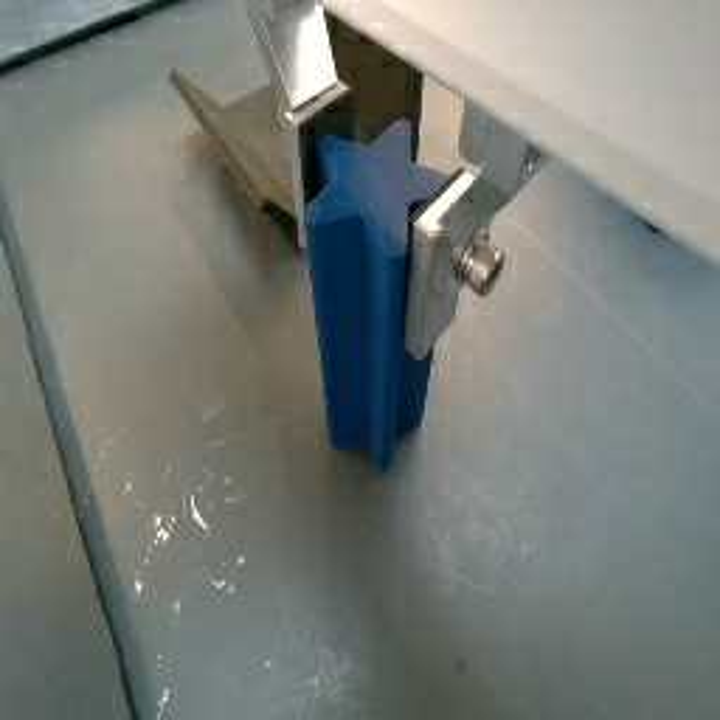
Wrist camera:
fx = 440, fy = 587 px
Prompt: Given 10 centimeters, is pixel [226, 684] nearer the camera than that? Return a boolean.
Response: False

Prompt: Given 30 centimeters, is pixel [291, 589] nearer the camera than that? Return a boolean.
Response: True

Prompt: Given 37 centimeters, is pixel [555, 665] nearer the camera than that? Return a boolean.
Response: True

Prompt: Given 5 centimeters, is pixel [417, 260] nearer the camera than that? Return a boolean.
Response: False

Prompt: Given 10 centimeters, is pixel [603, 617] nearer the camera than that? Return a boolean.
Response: False

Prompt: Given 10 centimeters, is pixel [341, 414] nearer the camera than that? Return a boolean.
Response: False

